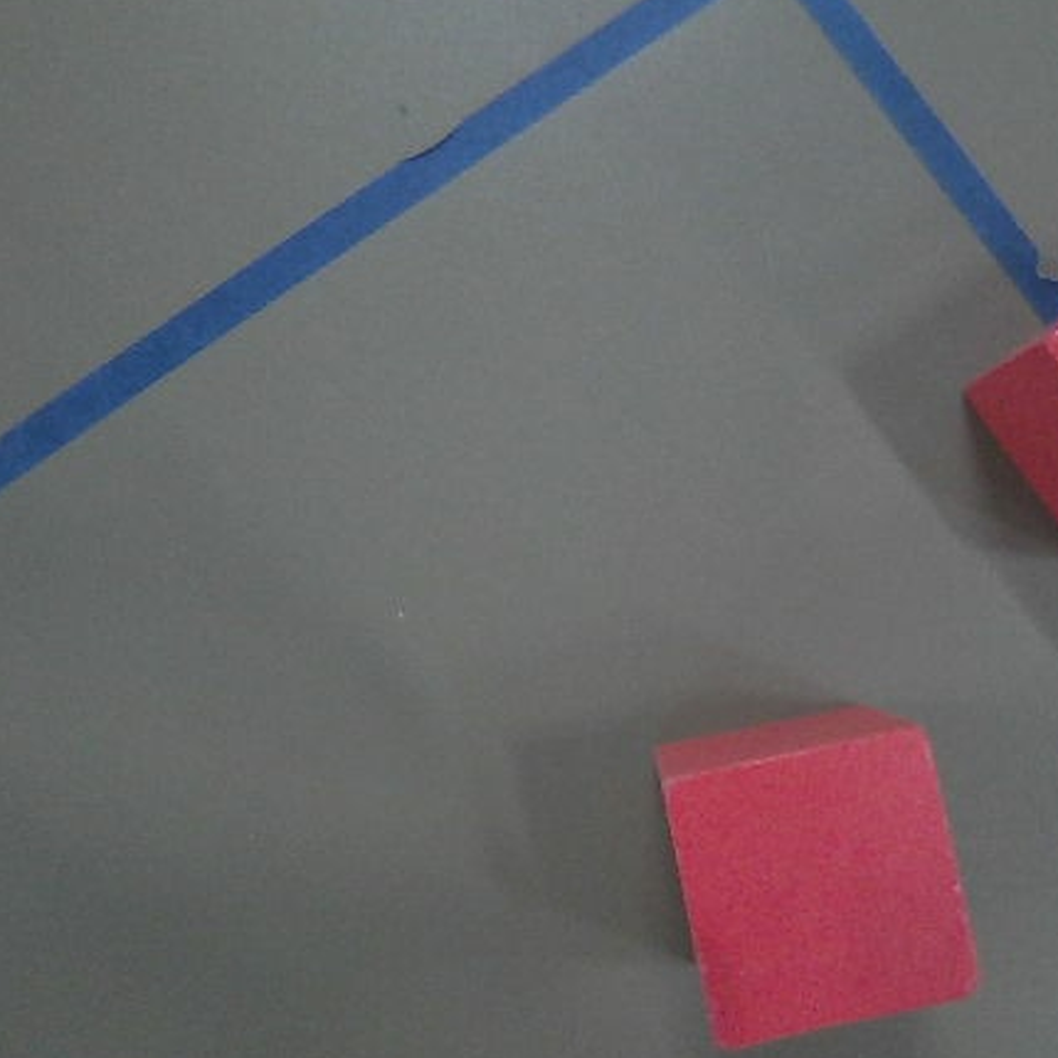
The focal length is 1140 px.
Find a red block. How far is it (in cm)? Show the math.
Pixel: (812, 837)
Edge pixels: (686, 899), (950, 845)
Size in the image = √((950 − 686)² + (899 − 845)²) = 269 px
True size ≈ 4.8 cm
Depth = focal length × true size ÷ size in the image = 1140 × 4.8 ÷ 269 = 20.3 cm
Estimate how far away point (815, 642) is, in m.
0.262
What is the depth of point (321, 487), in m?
0.259
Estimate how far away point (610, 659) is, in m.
0.259
